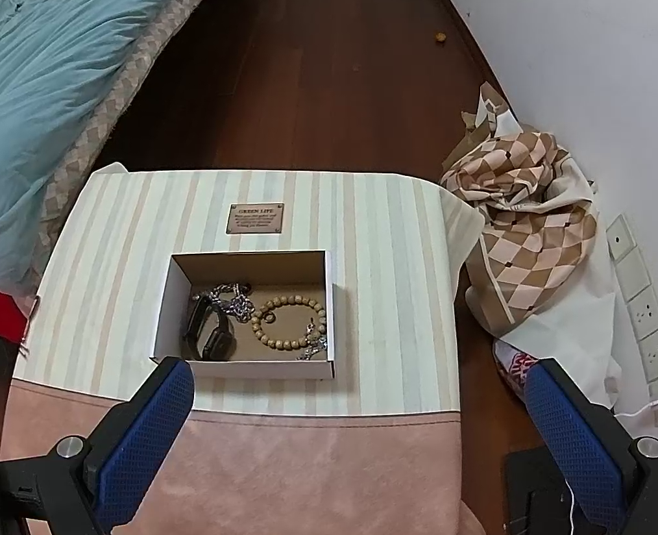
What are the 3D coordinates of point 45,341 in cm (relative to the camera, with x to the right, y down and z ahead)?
(-39.2, 10.6, 44.4)

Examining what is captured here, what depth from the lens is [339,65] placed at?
1.48m

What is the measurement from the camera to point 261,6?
1823mm

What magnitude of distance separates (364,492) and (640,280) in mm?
677

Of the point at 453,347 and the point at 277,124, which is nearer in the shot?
the point at 453,347

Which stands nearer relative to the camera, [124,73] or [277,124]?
[124,73]

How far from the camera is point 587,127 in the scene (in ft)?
2.55

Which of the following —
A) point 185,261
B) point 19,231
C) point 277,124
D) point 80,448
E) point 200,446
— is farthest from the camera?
point 277,124

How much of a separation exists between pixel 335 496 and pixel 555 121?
41.53 inches

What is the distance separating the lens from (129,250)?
1.683 feet

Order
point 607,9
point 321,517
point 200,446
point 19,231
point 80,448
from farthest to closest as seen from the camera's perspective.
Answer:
1. point 607,9
2. point 19,231
3. point 200,446
4. point 321,517
5. point 80,448

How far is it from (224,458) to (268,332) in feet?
0.50

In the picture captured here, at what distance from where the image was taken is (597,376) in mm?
614

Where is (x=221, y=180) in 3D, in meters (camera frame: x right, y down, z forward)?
(-0.160, -0.127, 0.569)

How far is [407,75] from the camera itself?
143.8cm

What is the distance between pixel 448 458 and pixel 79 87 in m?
0.84

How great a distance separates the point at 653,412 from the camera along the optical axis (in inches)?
21.91

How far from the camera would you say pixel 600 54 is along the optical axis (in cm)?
66.0

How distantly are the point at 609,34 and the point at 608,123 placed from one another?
0.21 meters

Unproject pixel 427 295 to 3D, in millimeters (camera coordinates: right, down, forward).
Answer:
(117, 34, 469)

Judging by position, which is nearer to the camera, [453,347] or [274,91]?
[453,347]

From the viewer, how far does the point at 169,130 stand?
1305 mm

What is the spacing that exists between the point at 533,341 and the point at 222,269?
61.1cm
